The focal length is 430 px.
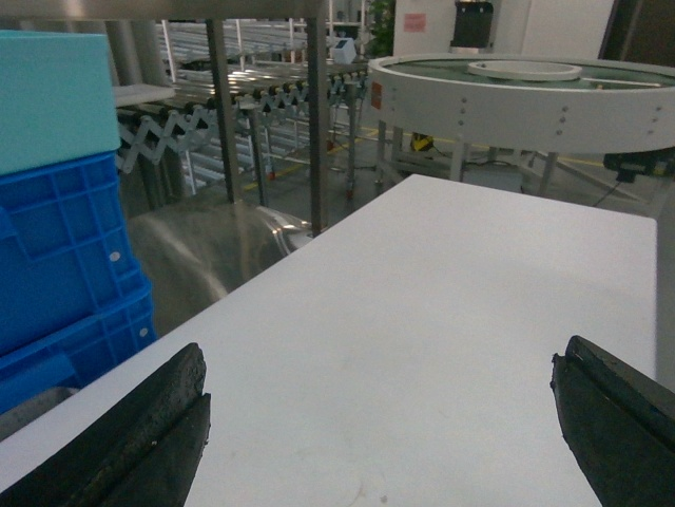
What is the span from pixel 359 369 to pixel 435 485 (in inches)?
5.73

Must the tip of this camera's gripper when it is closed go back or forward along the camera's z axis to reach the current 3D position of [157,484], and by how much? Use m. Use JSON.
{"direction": "back", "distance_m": 0.020}

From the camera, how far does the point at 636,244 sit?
0.70 m

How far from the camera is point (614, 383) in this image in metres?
0.08

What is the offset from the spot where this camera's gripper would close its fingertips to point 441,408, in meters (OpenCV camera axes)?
(0.080, 0.116, 0.308)

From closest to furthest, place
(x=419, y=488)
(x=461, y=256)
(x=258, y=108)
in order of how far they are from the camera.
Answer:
(x=419, y=488), (x=461, y=256), (x=258, y=108)

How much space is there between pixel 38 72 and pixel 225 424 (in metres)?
0.34

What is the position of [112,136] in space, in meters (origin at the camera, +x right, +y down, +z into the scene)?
(-0.227, -0.122, 0.410)

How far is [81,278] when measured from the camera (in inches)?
17.04

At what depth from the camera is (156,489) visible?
8.0cm

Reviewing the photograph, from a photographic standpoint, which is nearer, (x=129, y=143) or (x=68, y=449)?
(x=68, y=449)

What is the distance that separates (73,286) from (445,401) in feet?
1.27

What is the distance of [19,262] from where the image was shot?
38.4cm

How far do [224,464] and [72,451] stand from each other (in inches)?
12.79

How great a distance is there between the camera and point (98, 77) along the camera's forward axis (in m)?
0.38

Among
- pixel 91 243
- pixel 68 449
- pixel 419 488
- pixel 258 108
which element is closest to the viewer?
pixel 68 449

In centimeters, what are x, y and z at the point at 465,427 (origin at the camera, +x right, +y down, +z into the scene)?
(10.7, 15.0, 38.9)

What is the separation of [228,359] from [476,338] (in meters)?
0.28

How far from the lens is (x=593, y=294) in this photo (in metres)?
0.58

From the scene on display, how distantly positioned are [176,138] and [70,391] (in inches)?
49.42

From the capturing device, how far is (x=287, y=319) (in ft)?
1.75

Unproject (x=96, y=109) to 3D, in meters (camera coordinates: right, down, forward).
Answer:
(-0.230, -0.141, 0.389)

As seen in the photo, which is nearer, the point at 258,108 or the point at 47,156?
the point at 47,156

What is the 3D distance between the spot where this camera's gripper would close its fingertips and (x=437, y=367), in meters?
0.38

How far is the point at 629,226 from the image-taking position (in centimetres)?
75.8

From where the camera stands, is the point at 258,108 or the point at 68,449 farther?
the point at 258,108

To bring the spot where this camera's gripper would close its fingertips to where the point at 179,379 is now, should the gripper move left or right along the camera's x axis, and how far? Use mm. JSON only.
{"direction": "left", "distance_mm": 42}
